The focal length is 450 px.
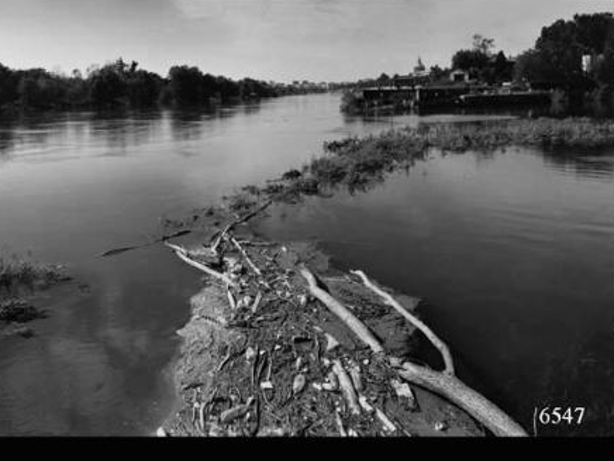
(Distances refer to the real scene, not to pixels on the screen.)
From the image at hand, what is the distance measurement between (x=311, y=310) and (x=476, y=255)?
627 centimetres

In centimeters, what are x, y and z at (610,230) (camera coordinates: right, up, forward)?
(976, 1, 1492)

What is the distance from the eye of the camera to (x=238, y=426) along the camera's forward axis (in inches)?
237

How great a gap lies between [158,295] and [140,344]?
2.12m

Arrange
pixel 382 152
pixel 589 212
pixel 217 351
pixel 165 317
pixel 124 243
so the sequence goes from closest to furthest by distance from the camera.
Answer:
pixel 217 351 < pixel 165 317 < pixel 124 243 < pixel 589 212 < pixel 382 152

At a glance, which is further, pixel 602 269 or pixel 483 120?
pixel 483 120

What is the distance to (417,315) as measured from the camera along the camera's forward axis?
9415mm

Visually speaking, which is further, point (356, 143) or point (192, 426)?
point (356, 143)

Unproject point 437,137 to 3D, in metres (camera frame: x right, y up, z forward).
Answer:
(10.42, 7.46, 36.31)

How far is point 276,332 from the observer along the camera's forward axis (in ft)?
26.0

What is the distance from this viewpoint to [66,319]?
9.36 m

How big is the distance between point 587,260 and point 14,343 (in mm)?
13844

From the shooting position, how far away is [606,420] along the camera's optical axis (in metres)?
6.87

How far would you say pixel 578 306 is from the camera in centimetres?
1017

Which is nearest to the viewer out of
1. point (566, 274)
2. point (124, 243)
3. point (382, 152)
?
point (566, 274)

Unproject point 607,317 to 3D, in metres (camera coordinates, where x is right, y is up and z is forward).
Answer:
(6.31, -1.83, 9.80)

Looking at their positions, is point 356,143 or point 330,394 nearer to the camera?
point 330,394

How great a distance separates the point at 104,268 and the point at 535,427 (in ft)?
33.9

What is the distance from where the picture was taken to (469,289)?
35.9ft

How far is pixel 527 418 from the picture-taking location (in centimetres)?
699

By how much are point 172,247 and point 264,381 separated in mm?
7516

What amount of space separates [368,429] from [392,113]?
77.2 m

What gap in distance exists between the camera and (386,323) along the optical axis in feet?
28.4
